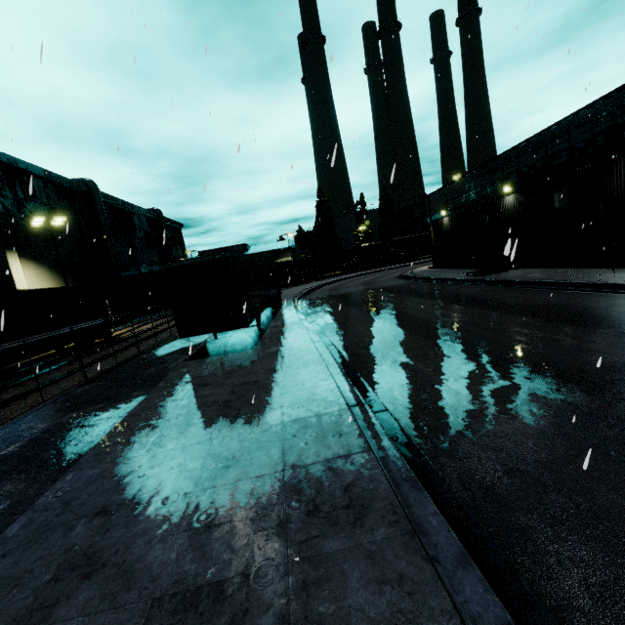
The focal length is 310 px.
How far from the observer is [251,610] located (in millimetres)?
2594

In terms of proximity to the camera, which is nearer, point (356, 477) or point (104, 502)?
point (356, 477)

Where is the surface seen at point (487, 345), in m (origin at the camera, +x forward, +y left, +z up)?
(8.58, -4.81, -0.90)

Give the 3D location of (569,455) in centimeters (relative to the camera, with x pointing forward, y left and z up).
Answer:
(403, -332, -184)

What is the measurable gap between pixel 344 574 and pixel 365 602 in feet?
0.95

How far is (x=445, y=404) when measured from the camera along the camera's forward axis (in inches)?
230

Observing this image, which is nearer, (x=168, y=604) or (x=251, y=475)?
(x=168, y=604)

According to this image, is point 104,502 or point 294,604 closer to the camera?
point 294,604

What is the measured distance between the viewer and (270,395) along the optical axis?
7074mm

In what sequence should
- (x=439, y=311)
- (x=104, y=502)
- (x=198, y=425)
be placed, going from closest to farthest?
(x=104, y=502) < (x=198, y=425) < (x=439, y=311)

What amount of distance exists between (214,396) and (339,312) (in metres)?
11.9

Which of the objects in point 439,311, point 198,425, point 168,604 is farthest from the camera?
point 439,311

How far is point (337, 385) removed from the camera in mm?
6961

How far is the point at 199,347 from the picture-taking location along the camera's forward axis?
1423 cm

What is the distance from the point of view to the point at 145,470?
4.98 metres

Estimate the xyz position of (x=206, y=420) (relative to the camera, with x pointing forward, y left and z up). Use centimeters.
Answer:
(640, 217, -221)

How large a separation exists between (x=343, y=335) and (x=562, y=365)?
288 inches

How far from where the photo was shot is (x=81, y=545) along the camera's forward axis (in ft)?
11.9

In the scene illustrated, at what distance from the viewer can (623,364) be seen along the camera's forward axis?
20.1ft

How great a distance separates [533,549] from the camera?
2941 millimetres

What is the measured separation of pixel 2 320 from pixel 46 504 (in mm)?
2788

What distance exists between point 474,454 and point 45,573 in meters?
5.27

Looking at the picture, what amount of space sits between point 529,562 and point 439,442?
1941mm
